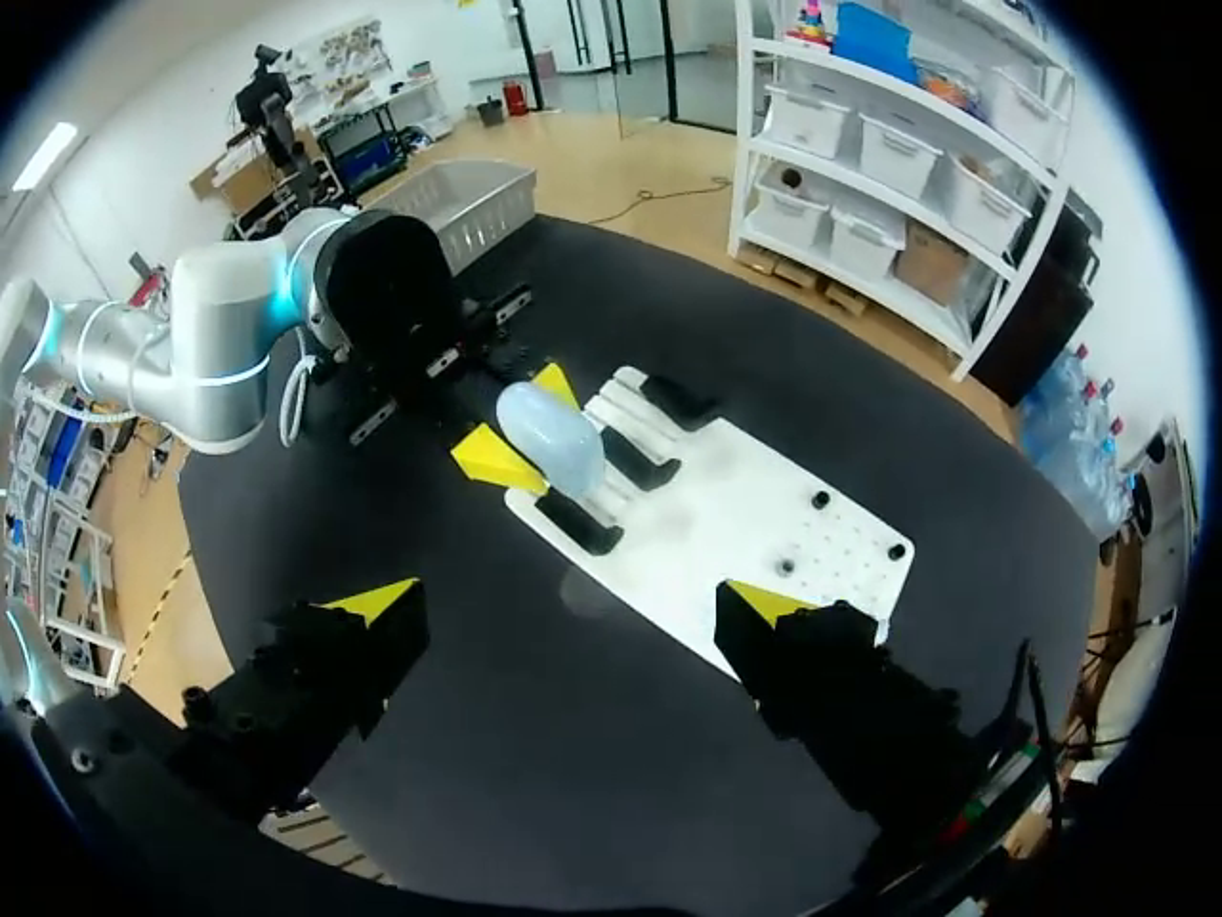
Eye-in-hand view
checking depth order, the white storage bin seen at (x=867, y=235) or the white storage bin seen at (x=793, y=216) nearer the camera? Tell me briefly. The white storage bin seen at (x=867, y=235), it seems.
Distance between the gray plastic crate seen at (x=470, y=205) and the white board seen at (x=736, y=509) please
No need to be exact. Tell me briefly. Around 0.44m.
